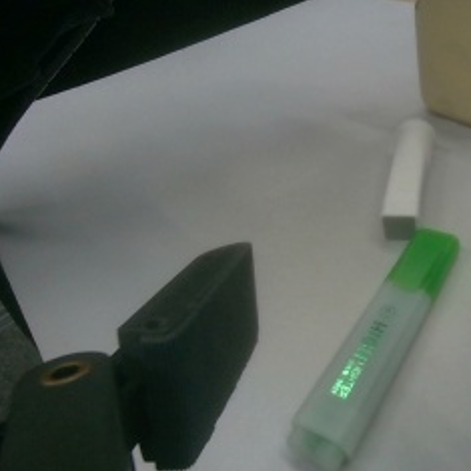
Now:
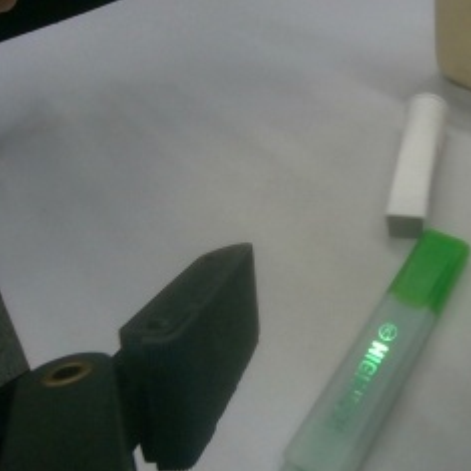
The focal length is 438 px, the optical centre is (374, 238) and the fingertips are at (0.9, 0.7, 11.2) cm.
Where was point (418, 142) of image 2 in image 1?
[408, 156]
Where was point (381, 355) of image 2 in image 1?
[381, 332]
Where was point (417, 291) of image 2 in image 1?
[413, 276]
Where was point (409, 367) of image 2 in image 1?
[409, 345]
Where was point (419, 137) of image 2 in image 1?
[409, 152]
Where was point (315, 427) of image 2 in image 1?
[323, 394]
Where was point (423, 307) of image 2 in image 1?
[419, 290]
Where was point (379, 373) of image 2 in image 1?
[380, 348]
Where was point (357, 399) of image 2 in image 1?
[361, 369]
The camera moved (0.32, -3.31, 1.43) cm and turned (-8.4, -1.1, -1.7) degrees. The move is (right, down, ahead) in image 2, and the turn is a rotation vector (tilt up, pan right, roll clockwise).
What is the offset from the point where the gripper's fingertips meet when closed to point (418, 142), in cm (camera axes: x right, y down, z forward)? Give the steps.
In image 1: (408, 156)
Lens distortion: small
Corrected for the turn = (408, 156) rotated by (8.4, 1.1, 1.7) degrees = (421, 88)
Parallax in y = 88 − 142 = -54 px
Pixels from centre = 88 − 238 = -150 px
Depth = (focal length × move down − pixels from centre × move ahead) ÷ parallax = (438 × (-3.31) − (-150) × 1.43) ÷ (-54) = (-1449.78 − (-214.5)) ÷ (-54) = -1235.28 ÷ (-54) = 22.9 cm
Right of the camera = (x − centre x) × depth ÷ focal length = (418 − 374) × 22.9 ÷ 438 = 2.3 cm
Down from the camera = (y − centre y) × depth ÷ focal length = (142 − 238) × 22.9 ÷ 438 = -5.0 cm
Offset = (right, down, depth) − fingertips = (2.3, -5.0, 22.9) − (0.9, 0.7, 11.2) = (1.4, -5.7, 11.7) cm
Is that point where the fingertips would close? no
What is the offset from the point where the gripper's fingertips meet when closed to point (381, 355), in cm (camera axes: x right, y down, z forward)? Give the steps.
In image 1: (381, 332)
Lens distortion: small
Corrected for the turn = (381, 332) rotated by (8.4, 1.1, 1.7) degrees = (387, 267)
Parallax in y = 267 − 355 = -88 px
Pixels from centre = 267 − 238 = 29 px
Depth = (focal length × move down − pixels from centre × move ahead) ÷ parallax = (438 × (-3.31) − 29 × 1.43) ÷ (-88) = (-1449.78 − 41.47) ÷ (-88) = -1491.25 ÷ (-88) = 16.9 cm
Right of the camera = (x − centre x) × depth ÷ focal length = (381 − 374) × 16.9 ÷ 438 = 0.3 cm
Down from the camera = (y − centre y) × depth ÷ focal length = (355 − 238) × 16.9 ÷ 438 = 4.5 cm
Offset = (right, down, depth) − fingertips = (0.3, 4.5, 16.9) − (0.9, 0.7, 11.2) = (-0.6, 3.8, 5.7) cm
Is that point where the fingertips would close? no
